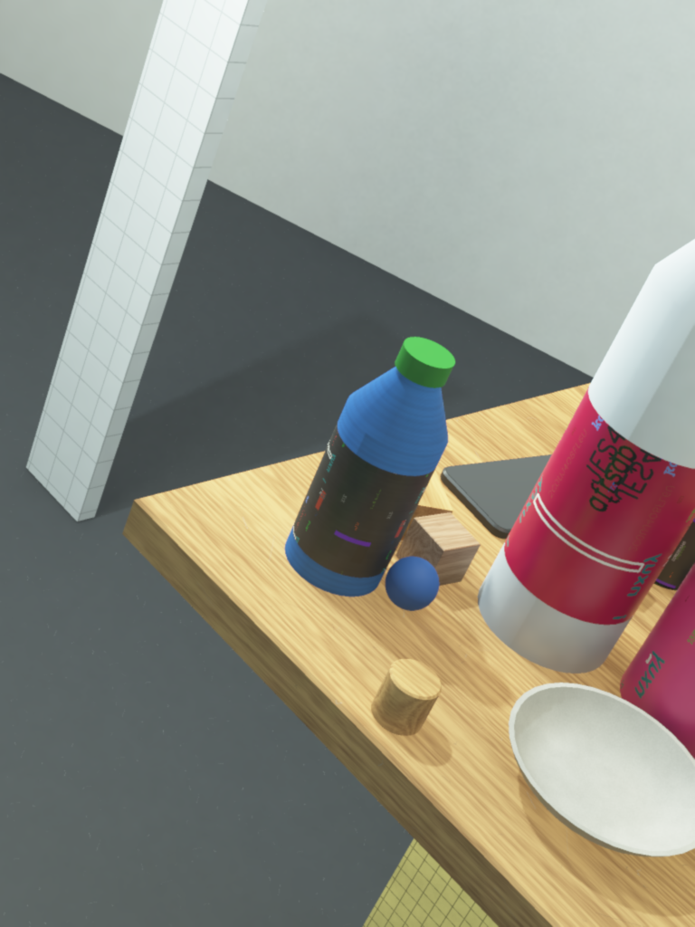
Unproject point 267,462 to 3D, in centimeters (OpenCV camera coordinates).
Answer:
(-15.6, -0.3, 266.2)

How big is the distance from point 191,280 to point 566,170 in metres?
0.967

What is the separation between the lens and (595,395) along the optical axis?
75.0 cm

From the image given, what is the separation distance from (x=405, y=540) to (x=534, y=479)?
17.0 centimetres

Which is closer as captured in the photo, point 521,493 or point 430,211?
point 521,493

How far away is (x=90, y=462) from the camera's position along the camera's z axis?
7.346 ft

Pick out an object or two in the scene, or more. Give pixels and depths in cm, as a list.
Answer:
- ball (412, 583): 78.2 cm
- bowl (605, 769): 74.4 cm

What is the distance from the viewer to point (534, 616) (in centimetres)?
79.4

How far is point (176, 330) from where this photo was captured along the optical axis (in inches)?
116.34

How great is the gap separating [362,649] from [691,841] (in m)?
0.200

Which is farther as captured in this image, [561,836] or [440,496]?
[440,496]

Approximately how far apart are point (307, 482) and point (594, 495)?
0.205 m

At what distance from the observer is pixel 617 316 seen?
3.466 meters

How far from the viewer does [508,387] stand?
10.906 ft

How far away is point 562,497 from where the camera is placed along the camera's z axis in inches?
30.17

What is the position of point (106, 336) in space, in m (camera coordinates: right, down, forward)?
(-0.381, -0.201, 2.154)

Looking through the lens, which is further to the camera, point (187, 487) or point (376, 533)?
point (187, 487)

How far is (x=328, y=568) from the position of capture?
781 mm
